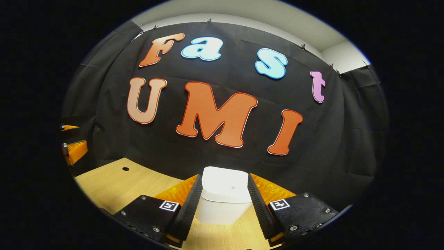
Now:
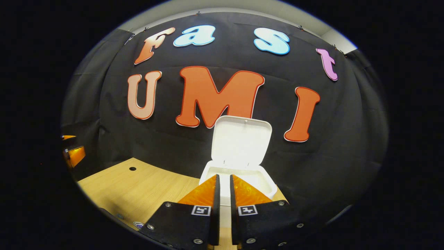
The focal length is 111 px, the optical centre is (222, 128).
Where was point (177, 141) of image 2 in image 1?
[173, 147]
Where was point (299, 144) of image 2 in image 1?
[280, 157]
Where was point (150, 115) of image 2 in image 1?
[150, 121]
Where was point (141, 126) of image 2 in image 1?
[138, 130]
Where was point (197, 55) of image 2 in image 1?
[202, 70]
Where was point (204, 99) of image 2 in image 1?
[204, 114]
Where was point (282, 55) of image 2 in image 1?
[277, 79]
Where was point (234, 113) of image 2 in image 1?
[228, 129]
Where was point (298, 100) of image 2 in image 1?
[283, 121]
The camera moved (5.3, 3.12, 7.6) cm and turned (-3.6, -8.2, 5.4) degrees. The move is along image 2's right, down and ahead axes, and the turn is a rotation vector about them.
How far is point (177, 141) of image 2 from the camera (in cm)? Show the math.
Same point in image 1: (173, 147)
Lens distortion: too large to triangulate
Depth ≈ 51.0 cm
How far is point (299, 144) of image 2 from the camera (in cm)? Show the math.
Same point in image 1: (280, 157)
Lens distortion: too large to triangulate
Depth ≈ 45.5 cm
